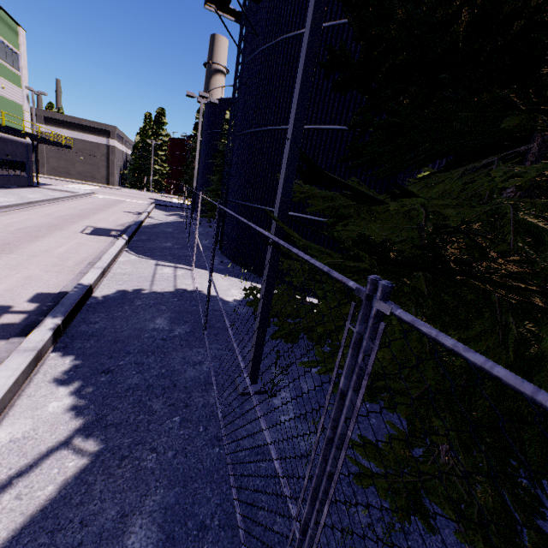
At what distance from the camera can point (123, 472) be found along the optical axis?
10.9 feet

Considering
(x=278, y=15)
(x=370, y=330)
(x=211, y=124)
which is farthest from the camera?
(x=211, y=124)

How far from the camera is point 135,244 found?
15148mm

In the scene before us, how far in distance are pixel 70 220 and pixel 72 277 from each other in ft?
36.7

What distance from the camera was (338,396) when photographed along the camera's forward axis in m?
1.40

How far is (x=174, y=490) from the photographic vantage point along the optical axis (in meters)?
3.19

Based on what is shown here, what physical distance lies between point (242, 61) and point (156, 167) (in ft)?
172

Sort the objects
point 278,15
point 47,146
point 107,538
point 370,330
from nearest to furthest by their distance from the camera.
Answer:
point 370,330, point 107,538, point 278,15, point 47,146

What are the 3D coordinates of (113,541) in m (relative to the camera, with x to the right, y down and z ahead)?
(-1.56, 2.60, 2.66)

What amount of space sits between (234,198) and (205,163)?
20.4 meters

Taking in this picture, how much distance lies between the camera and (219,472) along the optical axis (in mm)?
3486

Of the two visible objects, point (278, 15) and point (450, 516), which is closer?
point (450, 516)

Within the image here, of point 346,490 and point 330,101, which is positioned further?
point 330,101

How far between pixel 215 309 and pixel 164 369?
2.94 m

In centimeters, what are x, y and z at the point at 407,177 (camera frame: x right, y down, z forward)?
(431, -312, 888)

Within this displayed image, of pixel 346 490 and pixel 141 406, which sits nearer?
pixel 346 490

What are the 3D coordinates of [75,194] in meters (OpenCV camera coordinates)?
(-21.12, -8.44, 29.19)

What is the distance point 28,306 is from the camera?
22.0ft

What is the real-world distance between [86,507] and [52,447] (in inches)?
51.1

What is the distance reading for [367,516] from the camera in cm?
328

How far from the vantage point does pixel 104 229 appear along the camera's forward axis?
1659 cm

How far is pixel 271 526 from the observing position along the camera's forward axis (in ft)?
9.88

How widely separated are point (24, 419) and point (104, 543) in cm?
253
